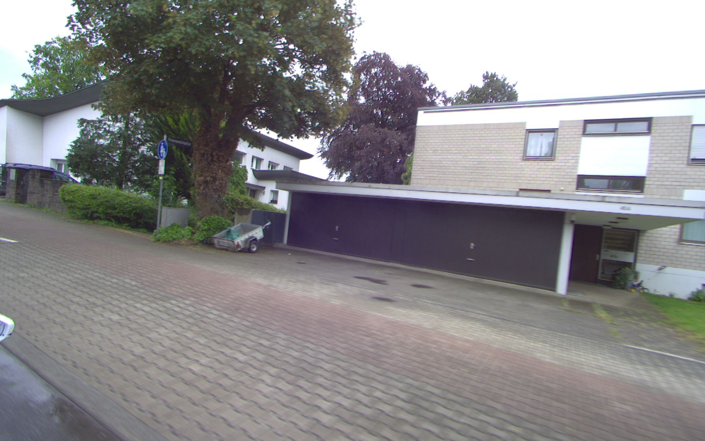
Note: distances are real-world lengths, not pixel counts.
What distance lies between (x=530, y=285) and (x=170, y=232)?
436 inches

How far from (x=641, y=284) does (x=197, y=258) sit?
49.7 feet

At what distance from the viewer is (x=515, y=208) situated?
10833mm

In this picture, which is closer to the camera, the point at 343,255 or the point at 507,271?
the point at 507,271

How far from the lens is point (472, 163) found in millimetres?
16983

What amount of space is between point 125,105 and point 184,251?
5.84 meters

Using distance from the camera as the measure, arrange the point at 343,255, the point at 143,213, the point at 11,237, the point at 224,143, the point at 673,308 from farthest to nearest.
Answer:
the point at 143,213 > the point at 343,255 > the point at 224,143 > the point at 673,308 > the point at 11,237

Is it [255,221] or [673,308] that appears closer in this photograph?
[673,308]

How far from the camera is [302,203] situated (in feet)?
49.2

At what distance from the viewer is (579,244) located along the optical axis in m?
14.7

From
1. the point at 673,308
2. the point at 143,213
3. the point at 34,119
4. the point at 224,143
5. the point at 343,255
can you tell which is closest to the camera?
the point at 673,308

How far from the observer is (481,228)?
11.3m

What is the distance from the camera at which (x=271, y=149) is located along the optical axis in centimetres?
3462

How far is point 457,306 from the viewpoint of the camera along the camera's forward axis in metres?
6.90

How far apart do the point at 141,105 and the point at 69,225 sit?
4657 mm

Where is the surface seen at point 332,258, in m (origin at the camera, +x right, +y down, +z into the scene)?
(-0.75, 0.94, 12.37)

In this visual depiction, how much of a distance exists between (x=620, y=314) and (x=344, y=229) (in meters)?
8.72

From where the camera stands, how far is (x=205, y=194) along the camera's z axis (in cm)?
1267

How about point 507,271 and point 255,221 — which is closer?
point 507,271

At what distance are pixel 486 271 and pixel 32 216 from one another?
52.4 feet

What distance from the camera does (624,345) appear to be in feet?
18.0

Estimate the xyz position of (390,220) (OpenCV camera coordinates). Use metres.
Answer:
(1.30, -0.35, 12.91)

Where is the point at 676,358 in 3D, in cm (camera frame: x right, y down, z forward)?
(455, 174, 512)
